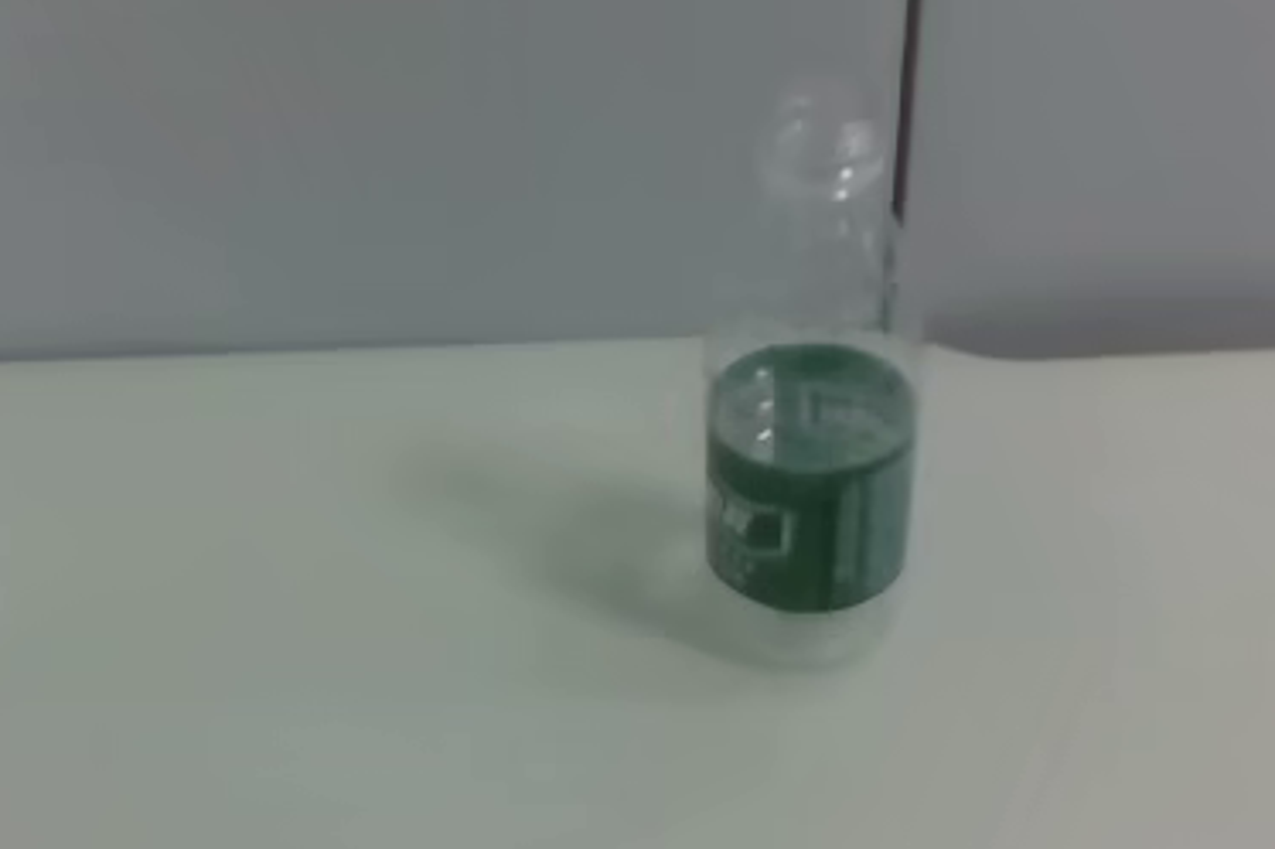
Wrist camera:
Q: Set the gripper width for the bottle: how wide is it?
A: About 5.5 centimetres
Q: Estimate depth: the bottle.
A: About 54.6 centimetres
